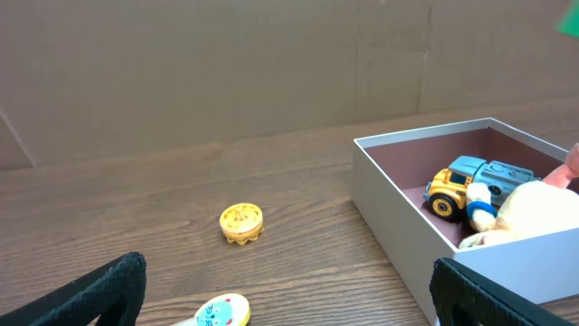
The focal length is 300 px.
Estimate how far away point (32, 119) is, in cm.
52.3
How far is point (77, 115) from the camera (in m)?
0.532
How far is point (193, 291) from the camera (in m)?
0.293
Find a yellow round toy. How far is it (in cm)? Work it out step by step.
Pixel: (242, 217)
Endpoints: (222, 230), (261, 217)
Size in the image = √((261 − 222)² + (230 − 217)²) = 41 px
Actual size ≈ 4.7 cm
Depth = focal length × actual size / size in the image = 300 × 4.7 / 41 = 34.4 cm
